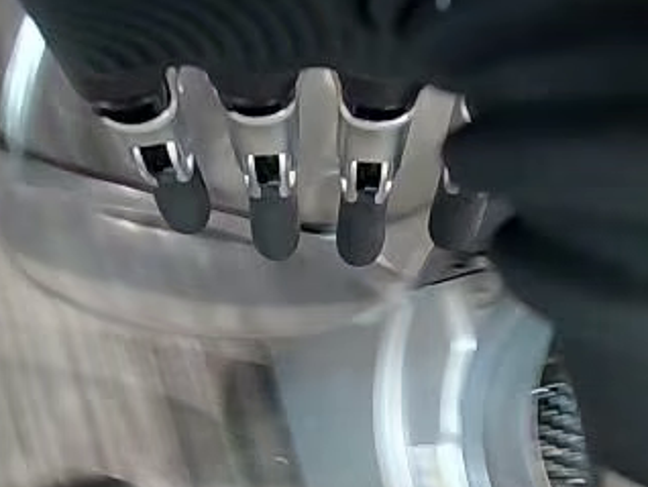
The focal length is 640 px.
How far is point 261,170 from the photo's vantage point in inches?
6.47

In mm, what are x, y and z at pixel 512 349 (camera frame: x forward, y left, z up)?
(417, -127, -71)

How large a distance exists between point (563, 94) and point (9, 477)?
0.646 meters

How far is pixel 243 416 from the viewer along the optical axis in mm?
729

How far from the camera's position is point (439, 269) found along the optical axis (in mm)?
422

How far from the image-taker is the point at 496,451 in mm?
431

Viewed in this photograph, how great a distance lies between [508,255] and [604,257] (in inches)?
0.46

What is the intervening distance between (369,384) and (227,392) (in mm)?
276

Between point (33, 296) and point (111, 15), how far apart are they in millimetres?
623

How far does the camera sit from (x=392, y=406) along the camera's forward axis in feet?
1.596

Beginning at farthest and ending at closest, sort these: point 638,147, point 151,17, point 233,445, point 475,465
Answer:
point 233,445
point 475,465
point 151,17
point 638,147

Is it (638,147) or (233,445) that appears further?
(233,445)

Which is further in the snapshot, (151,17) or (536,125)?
(151,17)

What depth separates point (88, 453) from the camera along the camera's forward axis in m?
0.618

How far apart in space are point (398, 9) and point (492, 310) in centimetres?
37.5

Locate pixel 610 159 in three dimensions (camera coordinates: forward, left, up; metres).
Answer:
(0.053, -0.023, 0.007)

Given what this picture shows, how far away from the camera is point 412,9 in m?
0.064

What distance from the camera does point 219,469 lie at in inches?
27.21

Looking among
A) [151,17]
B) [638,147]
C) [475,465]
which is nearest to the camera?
[638,147]

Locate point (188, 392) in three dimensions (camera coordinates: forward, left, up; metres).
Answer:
(0.702, 0.151, -0.168)

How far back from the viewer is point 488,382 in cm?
43.1

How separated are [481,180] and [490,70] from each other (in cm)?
1.1
